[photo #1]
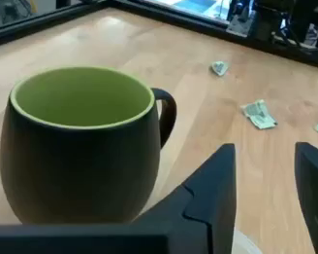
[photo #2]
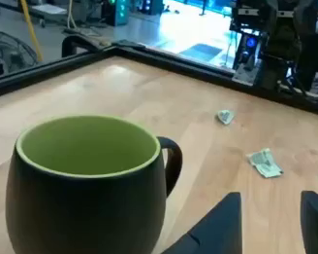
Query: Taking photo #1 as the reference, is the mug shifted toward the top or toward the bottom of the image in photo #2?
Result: toward the bottom
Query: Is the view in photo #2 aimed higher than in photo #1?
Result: yes
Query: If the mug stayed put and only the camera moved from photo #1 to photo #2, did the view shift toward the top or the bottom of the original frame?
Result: the top
